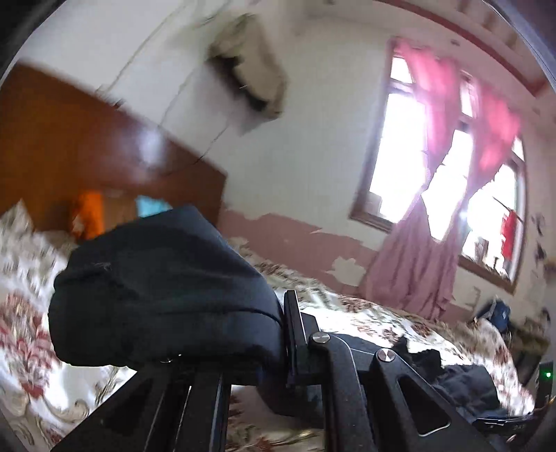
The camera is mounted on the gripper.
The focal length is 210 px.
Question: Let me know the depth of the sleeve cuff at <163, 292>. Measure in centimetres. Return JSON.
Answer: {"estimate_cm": 8.2}

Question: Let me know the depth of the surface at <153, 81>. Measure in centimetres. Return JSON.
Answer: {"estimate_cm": 60.6}

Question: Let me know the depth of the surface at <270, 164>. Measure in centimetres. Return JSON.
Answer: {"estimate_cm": 141.2}

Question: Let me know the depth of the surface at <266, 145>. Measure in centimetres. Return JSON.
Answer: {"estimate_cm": 142.0}

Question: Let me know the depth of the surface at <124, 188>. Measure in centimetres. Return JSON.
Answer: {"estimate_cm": 62.5}

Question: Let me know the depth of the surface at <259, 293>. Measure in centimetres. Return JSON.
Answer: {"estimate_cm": 9.4}

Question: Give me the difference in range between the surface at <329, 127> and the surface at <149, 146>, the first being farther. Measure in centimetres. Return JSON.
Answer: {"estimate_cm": 62.8}

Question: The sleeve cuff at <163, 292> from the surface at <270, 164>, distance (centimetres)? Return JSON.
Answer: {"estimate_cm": 144.3}

